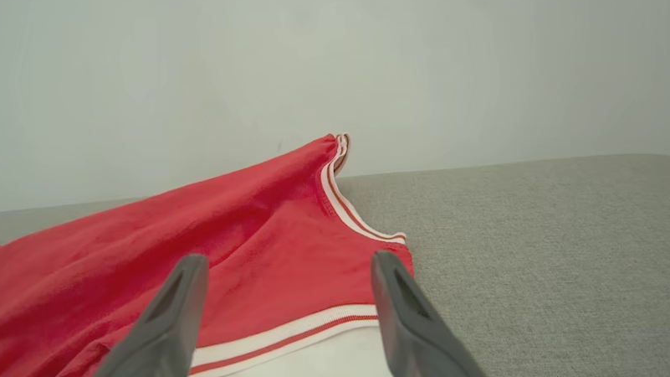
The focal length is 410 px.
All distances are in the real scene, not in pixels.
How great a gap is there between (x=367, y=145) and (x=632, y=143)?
36.9 cm

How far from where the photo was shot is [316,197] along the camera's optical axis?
0.364 meters

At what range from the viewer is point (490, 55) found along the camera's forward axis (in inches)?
22.91

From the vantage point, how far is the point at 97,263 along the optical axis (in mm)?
250

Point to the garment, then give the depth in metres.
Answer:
(118, 316), 0.231 metres

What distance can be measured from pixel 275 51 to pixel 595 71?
1.391 feet

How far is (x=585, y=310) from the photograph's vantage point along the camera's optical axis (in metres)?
0.235

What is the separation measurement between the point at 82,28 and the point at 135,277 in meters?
0.487

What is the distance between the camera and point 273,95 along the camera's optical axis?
609mm

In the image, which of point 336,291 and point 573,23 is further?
point 573,23

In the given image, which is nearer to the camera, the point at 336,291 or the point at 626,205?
the point at 336,291

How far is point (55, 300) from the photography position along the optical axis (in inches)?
9.07

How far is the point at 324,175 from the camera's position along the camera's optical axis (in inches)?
14.42

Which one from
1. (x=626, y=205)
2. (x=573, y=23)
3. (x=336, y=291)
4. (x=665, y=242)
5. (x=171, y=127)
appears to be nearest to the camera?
(x=336, y=291)

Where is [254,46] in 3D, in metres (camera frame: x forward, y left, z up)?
(0.588, 0.110, 0.192)

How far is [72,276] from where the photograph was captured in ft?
0.788

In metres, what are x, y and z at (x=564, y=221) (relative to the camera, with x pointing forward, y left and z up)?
(0.329, -0.178, -0.026)

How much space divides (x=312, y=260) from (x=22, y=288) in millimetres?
191
